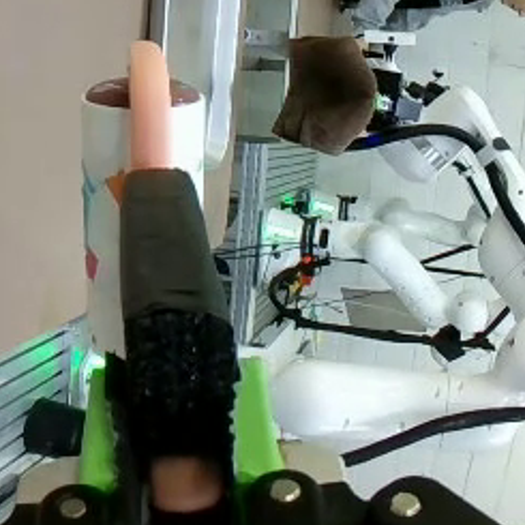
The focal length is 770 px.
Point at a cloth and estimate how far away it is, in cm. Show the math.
Pixel: (331, 95)
Opposite edges: (317, 149), (339, 38)
Apparent span = sqrt((339 - 317)^2 + (149 - 38)^2) = 113 px
Actual span: about 14.9 cm
Distance from the camera = focal length * actual span / apparent span = 770 * 14.9 / 113 = 101.5 cm
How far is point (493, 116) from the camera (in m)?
3.636
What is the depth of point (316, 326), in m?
2.809
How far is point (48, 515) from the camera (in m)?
0.104
